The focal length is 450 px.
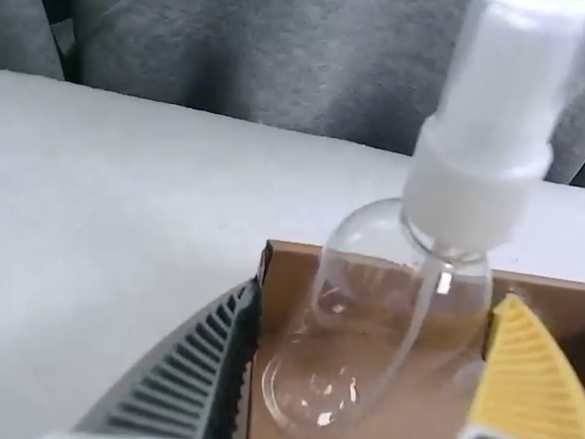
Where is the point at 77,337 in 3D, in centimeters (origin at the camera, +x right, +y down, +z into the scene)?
(-7.9, 4.4, 16.6)

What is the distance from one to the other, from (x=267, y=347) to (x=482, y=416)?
98mm

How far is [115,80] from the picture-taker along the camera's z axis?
278mm

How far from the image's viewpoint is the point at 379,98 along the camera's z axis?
10.02 inches

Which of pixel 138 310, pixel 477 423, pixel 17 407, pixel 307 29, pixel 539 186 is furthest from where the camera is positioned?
pixel 539 186

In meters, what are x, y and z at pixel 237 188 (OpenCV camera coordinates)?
(-0.029, -0.016, 0.238)

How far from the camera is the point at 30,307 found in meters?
0.169

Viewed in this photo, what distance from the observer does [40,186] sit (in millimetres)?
207

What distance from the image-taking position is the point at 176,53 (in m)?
0.254

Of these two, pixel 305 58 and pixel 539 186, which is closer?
pixel 305 58

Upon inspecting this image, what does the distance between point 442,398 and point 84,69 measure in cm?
27.0

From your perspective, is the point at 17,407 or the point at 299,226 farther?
the point at 299,226

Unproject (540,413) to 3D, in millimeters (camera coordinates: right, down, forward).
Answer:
(46, 36, 82)

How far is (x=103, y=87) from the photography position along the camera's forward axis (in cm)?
28.4

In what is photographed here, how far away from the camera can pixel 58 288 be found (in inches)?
6.96

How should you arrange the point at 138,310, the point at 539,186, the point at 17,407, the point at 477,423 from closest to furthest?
the point at 477,423 < the point at 17,407 < the point at 138,310 < the point at 539,186

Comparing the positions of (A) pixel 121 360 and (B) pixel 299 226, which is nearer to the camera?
(A) pixel 121 360

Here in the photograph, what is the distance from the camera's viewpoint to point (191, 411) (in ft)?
0.270

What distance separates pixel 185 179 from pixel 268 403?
0.397 feet

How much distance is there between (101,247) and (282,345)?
0.294 ft

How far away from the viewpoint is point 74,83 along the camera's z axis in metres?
0.263

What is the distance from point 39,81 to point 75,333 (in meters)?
0.161

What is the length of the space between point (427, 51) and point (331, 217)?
10.0cm
